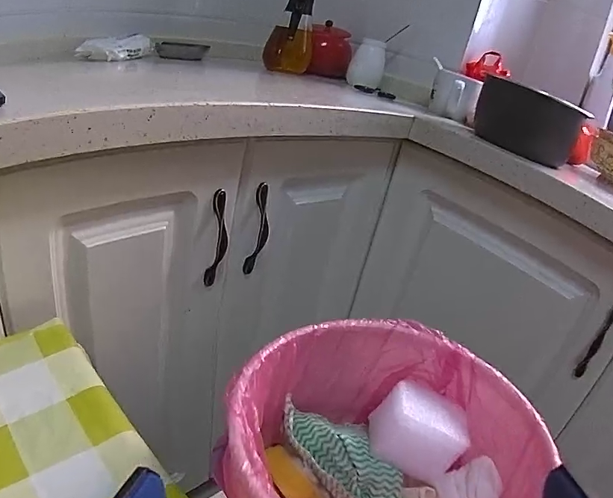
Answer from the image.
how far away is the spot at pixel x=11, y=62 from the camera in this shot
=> 28.0 inches
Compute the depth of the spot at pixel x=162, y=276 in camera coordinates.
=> 20.8 inches
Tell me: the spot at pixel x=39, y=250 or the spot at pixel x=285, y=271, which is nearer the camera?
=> the spot at pixel x=39, y=250
